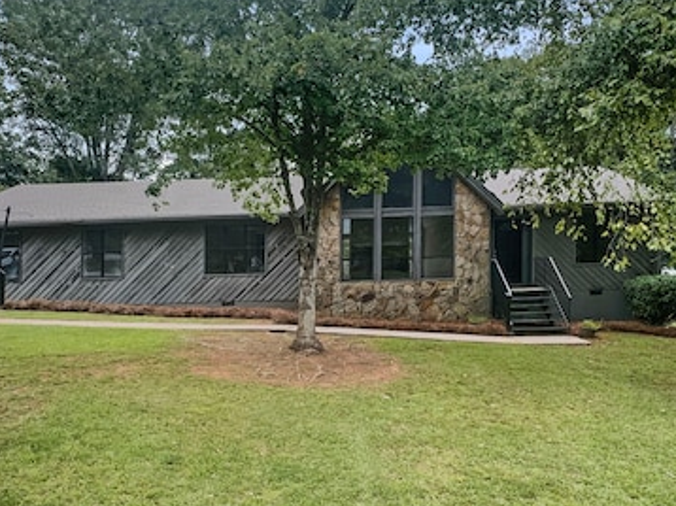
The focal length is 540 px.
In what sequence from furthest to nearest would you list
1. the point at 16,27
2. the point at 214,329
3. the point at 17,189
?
the point at 17,189 → the point at 214,329 → the point at 16,27

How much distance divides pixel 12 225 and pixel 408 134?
14.1 meters

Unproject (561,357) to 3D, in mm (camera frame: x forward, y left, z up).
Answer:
(8476, -3627, -1714)

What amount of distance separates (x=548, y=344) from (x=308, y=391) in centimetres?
543

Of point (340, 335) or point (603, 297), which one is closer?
point (340, 335)

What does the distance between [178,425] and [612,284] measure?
12.2 m

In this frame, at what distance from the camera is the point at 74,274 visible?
1657 centimetres

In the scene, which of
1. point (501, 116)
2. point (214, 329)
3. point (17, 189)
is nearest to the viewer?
point (501, 116)

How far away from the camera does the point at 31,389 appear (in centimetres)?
614

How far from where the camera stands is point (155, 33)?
7.09 meters

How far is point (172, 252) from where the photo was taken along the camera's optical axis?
627 inches

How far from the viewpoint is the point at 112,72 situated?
776 centimetres

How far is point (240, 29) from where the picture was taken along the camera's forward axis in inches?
280

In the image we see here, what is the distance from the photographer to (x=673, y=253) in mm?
8385

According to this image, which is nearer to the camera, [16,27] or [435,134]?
[435,134]

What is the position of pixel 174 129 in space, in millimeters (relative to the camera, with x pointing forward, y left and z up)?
(8471, 2491, 1859)

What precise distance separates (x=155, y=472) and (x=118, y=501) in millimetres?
464

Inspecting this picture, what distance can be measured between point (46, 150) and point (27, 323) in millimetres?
22523

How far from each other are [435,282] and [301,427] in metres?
8.62

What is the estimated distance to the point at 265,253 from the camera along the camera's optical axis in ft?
50.5

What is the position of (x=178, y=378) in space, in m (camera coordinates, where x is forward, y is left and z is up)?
(6.76, 2.02, -1.61)

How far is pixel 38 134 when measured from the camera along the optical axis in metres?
30.4

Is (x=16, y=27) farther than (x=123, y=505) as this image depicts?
Yes
